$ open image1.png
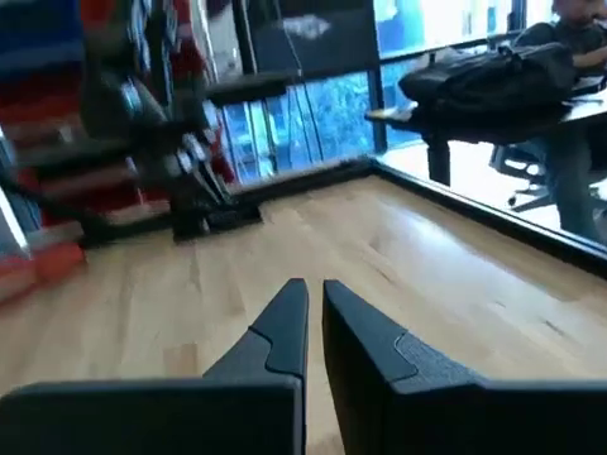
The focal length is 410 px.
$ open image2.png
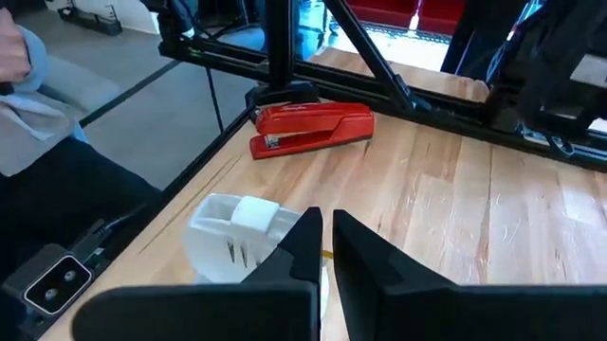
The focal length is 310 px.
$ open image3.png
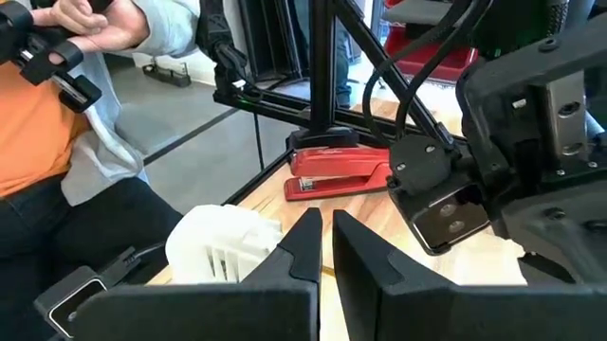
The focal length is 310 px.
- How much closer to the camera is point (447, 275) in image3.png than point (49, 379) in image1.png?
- 2.0 inches.
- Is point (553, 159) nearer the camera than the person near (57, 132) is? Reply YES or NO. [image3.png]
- YES.
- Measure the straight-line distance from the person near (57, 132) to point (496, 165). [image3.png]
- 25.8 inches.
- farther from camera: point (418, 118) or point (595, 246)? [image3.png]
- Point (418, 118).
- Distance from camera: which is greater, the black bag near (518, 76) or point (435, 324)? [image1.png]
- The black bag near (518, 76).
